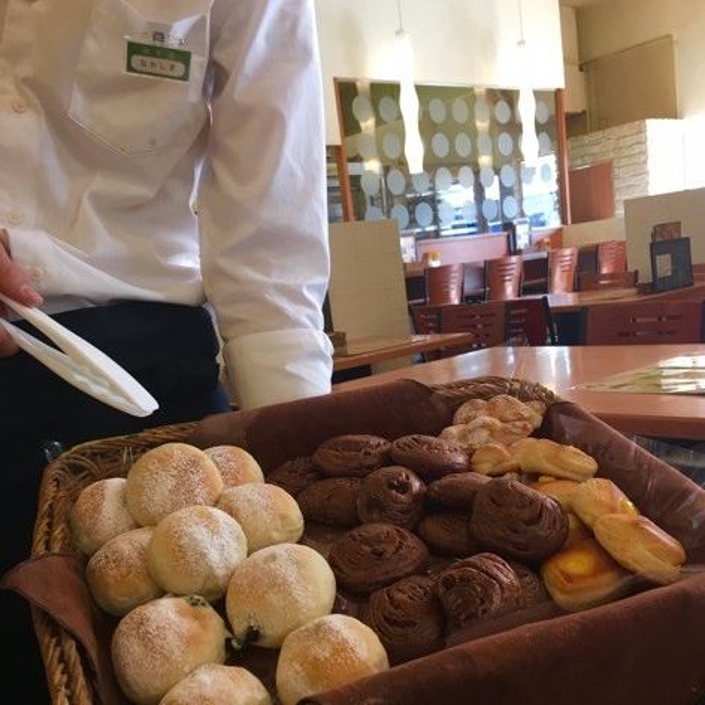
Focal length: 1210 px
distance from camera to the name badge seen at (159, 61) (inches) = 42
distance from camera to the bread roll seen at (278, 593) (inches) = 33
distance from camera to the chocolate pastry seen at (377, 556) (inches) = 34
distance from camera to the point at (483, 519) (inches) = 34
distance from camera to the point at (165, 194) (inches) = 43
